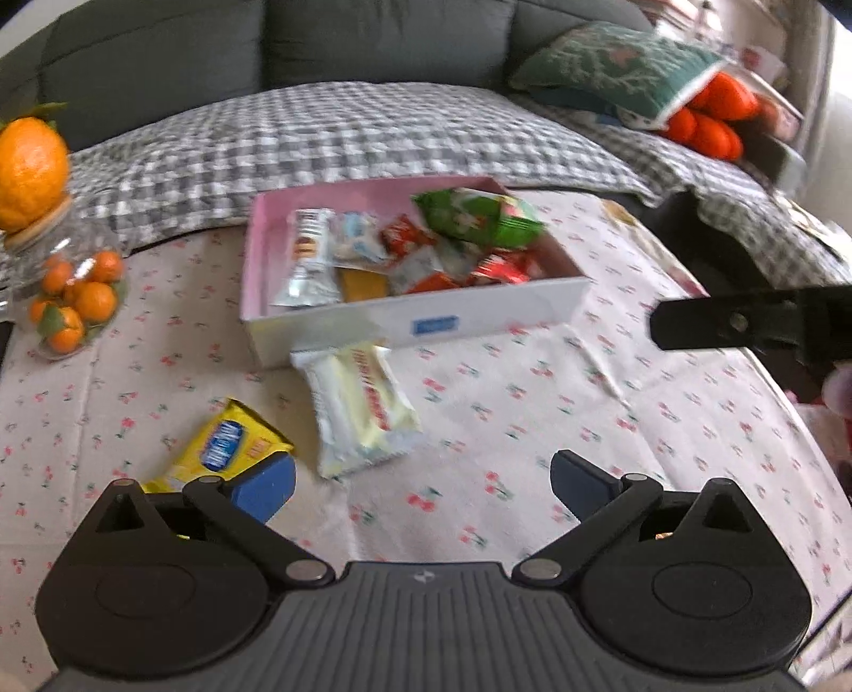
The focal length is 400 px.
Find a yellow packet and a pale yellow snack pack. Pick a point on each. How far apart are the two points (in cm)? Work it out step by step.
Yellow packet: pixel (229, 442), depth ≈ 20.2 cm
Pale yellow snack pack: pixel (362, 410), depth ≈ 23.0 cm
Offset in the image plane ≈ 7.6 cm
Depth offset = 23.0 - 20.2 = 2.8 cm
Total distance = √(offset in the image plane² + depth offset²) = √(7.6² + 2.8²) = 8.1 cm
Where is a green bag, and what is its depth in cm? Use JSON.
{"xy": [479, 215], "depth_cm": 28.4}
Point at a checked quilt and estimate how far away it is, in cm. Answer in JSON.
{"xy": [346, 139], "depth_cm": 39.9}
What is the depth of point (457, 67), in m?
0.718
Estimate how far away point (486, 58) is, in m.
0.725
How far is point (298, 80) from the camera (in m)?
0.650
